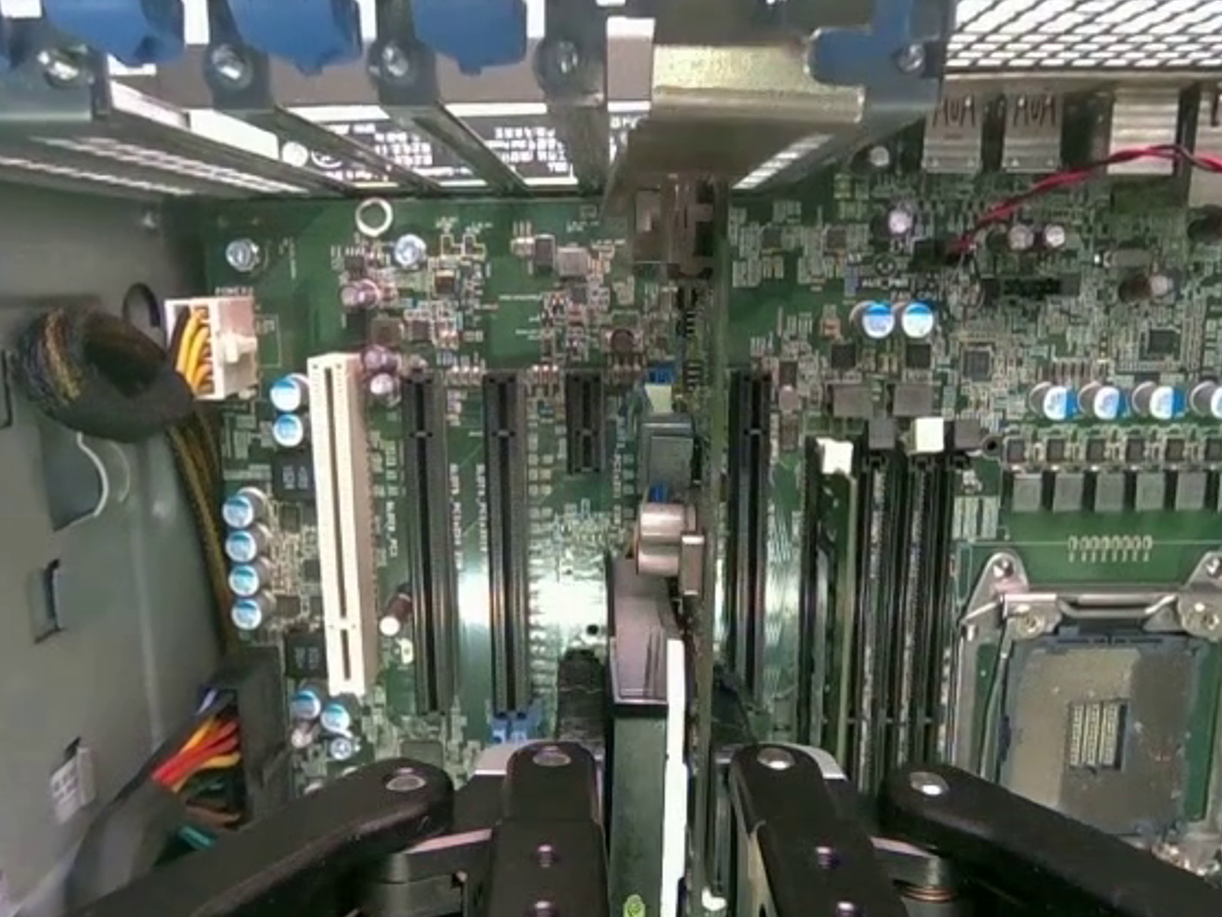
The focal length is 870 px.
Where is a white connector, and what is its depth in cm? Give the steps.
Pixel: (356, 525)
Edges: (333, 353), (356, 697)
Size in pixels = √((356 - 333)² + (697 - 353)²) = 345 px
Physical size ≈ 8.6 cm
Distance = focal length × physical size / size in pixels = 870 × 8.6 / 345 = 21.7 cm
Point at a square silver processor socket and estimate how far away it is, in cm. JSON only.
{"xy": [1102, 711], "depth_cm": 22.9}
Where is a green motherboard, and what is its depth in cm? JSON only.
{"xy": [830, 303], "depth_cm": 21.4}
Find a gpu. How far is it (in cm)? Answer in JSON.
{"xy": [648, 654], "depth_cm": 13.8}
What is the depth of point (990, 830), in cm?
9.2
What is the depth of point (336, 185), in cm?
19.4
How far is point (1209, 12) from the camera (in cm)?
13.2
